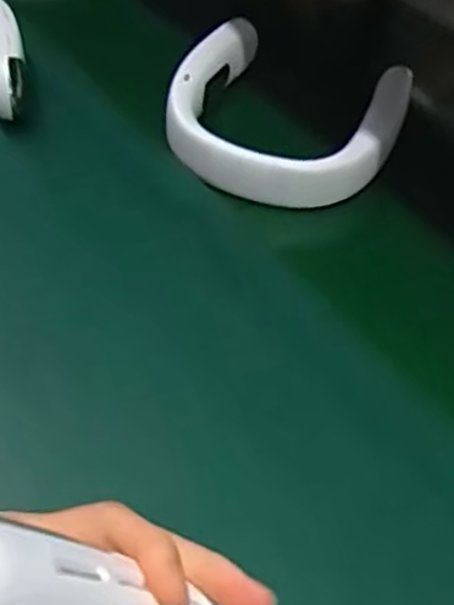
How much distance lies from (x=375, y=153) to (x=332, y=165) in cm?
4.0

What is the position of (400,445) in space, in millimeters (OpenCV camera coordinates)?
(111, 93, 494)

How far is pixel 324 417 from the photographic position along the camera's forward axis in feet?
1.74

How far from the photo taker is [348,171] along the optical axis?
63.6 centimetres

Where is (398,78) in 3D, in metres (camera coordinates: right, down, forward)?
(0.147, -0.193, 0.687)

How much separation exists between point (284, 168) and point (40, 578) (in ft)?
1.60

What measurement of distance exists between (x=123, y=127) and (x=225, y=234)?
0.13 m

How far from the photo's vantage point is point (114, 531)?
0.23m

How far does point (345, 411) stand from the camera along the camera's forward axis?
1.705 feet

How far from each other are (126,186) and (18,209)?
3.56 inches

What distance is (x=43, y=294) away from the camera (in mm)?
607

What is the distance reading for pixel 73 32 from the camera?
1.03 meters

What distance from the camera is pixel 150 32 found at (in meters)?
1.07

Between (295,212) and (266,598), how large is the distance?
440 mm

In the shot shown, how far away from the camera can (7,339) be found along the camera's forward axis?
0.59 metres

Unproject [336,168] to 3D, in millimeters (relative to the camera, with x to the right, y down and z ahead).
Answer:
(87, -106, 630)

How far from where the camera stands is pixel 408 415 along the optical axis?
0.50 meters
